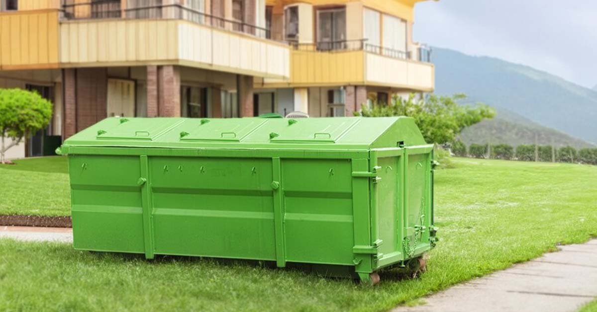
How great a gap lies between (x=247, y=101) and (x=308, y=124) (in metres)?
22.9

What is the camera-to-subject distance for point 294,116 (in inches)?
572

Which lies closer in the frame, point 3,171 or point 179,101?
point 3,171

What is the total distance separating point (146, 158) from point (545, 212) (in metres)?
10.3

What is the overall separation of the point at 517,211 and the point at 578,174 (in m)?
12.0

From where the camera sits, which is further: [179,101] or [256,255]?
[179,101]

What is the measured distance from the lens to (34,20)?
1068 inches

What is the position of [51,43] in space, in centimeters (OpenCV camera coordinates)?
(-703, -321, 2692)

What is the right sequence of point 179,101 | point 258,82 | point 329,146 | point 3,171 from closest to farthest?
point 329,146, point 3,171, point 179,101, point 258,82

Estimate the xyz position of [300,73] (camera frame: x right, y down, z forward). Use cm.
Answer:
(9, -339, 3872)

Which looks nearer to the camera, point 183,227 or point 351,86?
point 183,227

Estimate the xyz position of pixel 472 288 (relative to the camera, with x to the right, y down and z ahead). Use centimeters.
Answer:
(173, 132, 944)

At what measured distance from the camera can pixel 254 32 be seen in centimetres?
3117

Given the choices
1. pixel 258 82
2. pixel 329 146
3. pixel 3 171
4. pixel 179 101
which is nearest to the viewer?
pixel 329 146

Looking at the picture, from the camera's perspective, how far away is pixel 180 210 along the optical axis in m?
9.75

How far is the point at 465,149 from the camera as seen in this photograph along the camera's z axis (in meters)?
46.3

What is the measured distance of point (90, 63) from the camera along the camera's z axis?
26547mm

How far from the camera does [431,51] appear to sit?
45500 mm

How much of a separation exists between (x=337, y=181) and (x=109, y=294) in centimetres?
233

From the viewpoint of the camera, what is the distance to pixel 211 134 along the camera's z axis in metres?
9.77

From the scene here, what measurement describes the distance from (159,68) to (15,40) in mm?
4714

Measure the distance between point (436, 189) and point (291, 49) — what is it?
16.3m

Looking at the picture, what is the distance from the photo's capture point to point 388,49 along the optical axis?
4103 cm
